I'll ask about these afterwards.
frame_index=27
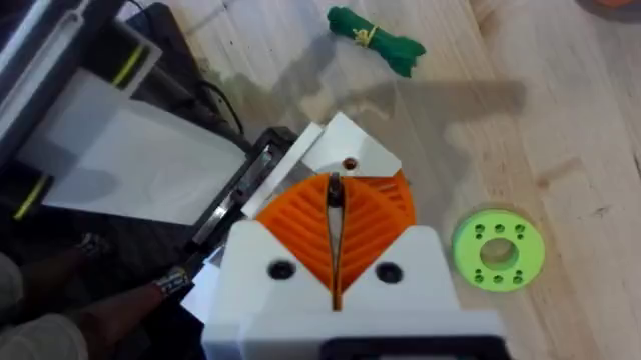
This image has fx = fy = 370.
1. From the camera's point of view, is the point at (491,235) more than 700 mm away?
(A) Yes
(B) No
B
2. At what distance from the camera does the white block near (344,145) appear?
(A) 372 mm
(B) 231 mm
B
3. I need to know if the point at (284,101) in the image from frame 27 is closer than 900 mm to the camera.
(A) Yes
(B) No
A
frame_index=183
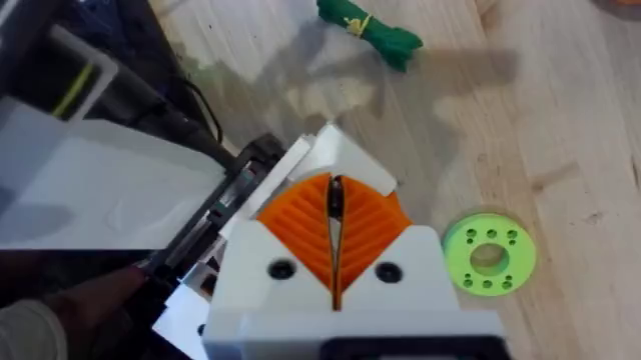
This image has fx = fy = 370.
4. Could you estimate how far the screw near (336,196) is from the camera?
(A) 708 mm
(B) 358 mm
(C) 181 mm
C
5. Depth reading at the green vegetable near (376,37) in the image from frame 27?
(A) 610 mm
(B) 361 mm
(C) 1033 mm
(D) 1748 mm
B
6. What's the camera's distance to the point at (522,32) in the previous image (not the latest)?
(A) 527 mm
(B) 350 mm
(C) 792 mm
B
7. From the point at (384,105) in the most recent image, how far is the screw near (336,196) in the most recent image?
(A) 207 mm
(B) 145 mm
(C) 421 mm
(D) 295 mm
A
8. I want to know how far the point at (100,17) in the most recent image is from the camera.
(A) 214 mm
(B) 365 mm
B
